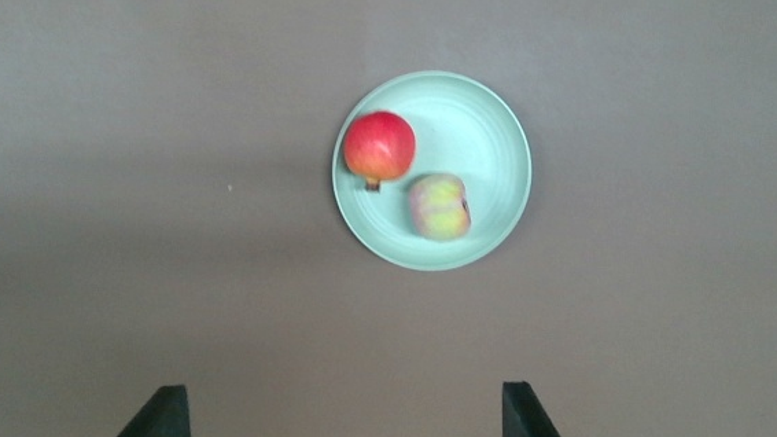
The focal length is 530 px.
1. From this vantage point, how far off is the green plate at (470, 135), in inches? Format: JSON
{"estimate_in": 24.1}
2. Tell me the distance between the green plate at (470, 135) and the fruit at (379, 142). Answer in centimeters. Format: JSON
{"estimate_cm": 11.9}
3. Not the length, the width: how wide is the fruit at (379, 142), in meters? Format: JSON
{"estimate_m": 0.079}
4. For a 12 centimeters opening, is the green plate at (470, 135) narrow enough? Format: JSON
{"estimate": false}
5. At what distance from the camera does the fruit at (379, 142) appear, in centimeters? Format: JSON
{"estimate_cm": 55.6}
